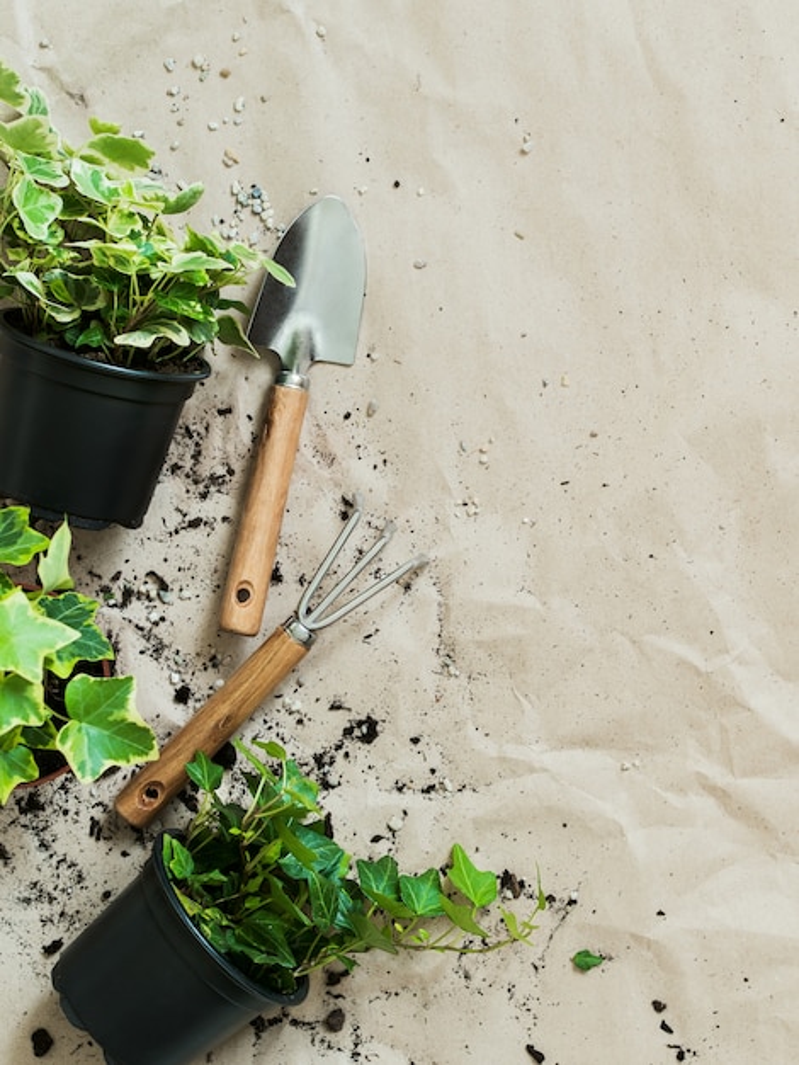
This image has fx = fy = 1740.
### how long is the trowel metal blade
11.1 cm

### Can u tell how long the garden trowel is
27.4 cm

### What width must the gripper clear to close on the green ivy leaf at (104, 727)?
4.8 cm

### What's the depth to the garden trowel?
107.2 cm

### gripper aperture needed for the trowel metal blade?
6.2 cm

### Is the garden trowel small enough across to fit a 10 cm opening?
yes

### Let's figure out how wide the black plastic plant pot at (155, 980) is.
13.1 cm

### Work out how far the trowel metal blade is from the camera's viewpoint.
107.2 cm

